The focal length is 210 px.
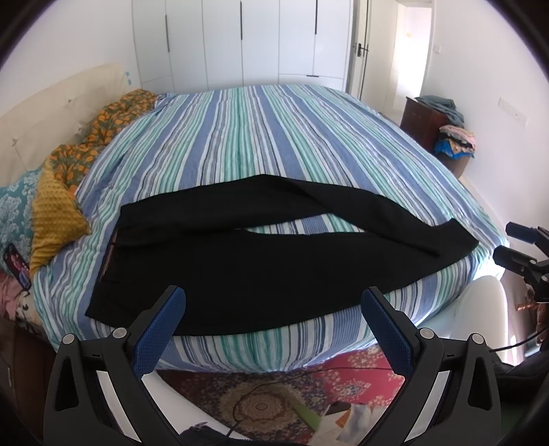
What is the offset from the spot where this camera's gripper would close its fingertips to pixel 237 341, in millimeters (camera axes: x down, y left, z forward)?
(149, 54, 170)

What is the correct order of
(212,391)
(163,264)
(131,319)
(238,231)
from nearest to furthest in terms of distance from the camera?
(131,319) < (163,264) < (238,231) < (212,391)

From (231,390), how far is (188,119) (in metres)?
1.25

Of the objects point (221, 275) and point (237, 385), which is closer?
point (221, 275)

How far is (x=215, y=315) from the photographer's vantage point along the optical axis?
1.044 ft

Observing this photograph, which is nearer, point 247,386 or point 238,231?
point 238,231

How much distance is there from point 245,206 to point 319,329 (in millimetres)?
321

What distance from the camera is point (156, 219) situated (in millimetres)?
462

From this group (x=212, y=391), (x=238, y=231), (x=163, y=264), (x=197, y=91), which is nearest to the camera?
(x=163, y=264)

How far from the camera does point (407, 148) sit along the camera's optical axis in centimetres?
77.0

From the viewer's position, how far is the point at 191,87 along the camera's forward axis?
188.9 cm

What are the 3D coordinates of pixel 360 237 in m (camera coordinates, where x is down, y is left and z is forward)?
(0.023, -0.199, 0.438)

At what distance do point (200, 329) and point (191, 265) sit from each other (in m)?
0.13

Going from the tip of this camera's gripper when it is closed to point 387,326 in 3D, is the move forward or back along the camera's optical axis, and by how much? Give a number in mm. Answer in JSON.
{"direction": "back", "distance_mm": 53}

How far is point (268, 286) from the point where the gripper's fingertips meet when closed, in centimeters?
23.6

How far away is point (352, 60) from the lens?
1.88 meters

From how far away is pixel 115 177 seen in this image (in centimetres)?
61.1

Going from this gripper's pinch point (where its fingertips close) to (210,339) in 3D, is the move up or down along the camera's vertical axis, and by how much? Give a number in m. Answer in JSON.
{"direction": "down", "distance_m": 0.150}

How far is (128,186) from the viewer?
0.58 m

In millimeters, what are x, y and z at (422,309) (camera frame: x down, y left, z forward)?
(180, -329, 346)

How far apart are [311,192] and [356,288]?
0.870 ft

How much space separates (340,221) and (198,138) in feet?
2.17

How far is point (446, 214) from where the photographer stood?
1.623ft

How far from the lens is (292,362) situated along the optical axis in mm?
338

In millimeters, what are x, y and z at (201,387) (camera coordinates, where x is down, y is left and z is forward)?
(580, 250, 570)

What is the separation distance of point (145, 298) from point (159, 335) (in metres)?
0.32
